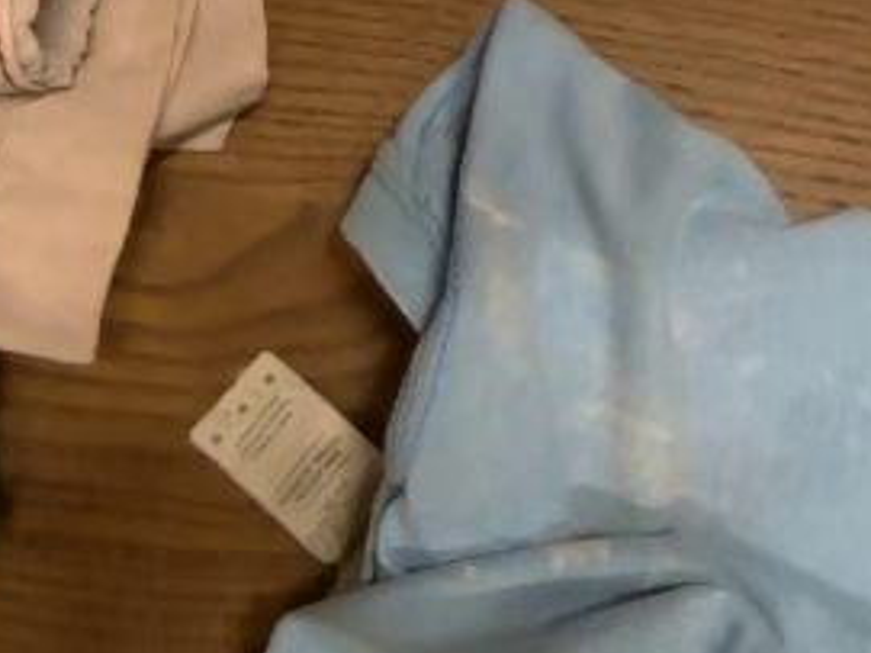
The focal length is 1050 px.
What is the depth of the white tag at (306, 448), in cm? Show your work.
Actual span ≈ 2.6 cm
Edges: (257, 502), (338, 415)
Span in the image = sqrt((338 - 257)^2 + (502 - 415)^2) = 119 px
Depth = focal length * actual span / span in the image = 1050 * 2.6 / 119 = 22.9 cm
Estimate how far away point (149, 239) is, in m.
0.233
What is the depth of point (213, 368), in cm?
23.3
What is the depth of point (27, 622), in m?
0.229
